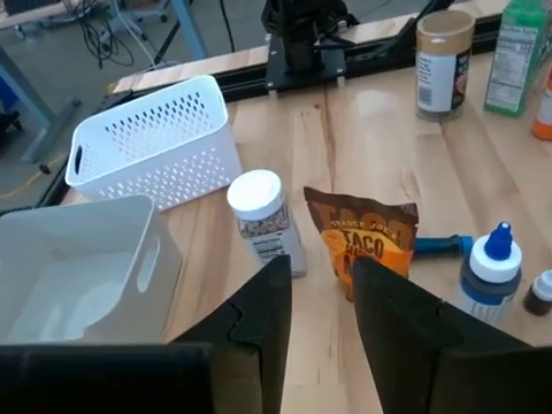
The approach depth from the fingertips to the white bin at (64, 276) is about 11.0 inches.
I can touch the green box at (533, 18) with my fingertips by moving 9.0 inches to the right, 4.3 inches up and 12.2 inches forward.
Lining the jaws up with the white bin at (64, 276) requires a translation of 10.7 inches to the left and 6.4 inches down.
Taken left-right from the claw, the cap at (254, 191) is located 1.5 inches to the left.
The forward offset of the cap at (254, 191) from the gripper's fingertips along the tool axis is 7.4 inches.
